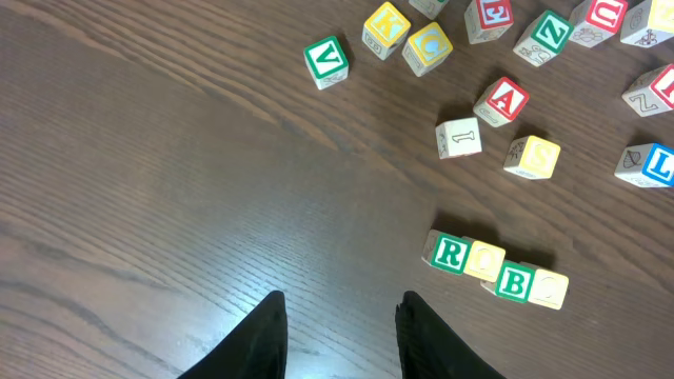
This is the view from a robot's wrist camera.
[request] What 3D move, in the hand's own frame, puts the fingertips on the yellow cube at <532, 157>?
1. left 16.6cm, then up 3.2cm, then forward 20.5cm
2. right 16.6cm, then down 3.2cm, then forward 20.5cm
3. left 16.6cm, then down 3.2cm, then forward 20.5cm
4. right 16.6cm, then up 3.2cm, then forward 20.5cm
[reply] 2
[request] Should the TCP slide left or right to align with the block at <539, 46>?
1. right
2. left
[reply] 1
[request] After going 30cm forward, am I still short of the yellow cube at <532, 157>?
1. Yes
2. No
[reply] 2
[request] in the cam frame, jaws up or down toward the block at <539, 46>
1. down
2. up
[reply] 2
